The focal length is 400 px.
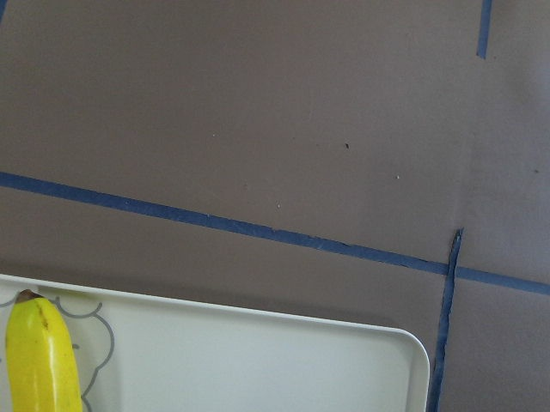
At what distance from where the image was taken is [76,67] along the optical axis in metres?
0.302

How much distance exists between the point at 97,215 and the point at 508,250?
1.181 ft

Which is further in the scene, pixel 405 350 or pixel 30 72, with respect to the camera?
pixel 405 350

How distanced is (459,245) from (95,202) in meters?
0.310

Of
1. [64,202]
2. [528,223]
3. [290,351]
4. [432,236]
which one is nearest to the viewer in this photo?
[64,202]

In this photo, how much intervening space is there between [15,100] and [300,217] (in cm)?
23.2

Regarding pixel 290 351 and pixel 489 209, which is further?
pixel 489 209

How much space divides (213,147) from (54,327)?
16.9 centimetres

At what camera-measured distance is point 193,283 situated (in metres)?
0.309

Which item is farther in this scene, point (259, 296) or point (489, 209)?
point (489, 209)

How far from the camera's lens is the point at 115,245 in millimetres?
299

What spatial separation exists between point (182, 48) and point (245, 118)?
0.074 meters

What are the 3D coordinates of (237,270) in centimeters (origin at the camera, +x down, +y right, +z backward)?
(5.0, -3.0, -31.7)

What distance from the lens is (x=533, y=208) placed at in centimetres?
38.3

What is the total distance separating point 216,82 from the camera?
12.80 inches

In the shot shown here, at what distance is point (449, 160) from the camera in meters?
0.367

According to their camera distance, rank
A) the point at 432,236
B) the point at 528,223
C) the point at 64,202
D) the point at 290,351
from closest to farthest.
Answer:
the point at 64,202, the point at 290,351, the point at 432,236, the point at 528,223

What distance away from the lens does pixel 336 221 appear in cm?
33.9

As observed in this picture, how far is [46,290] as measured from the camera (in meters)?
0.284

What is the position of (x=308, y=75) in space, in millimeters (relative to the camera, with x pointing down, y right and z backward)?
(-114, 29, -343)

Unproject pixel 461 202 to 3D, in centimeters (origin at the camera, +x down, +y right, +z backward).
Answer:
(-0.6, 17.0, -36.6)

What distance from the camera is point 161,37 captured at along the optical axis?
0.318 metres

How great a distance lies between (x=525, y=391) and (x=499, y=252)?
0.428 ft
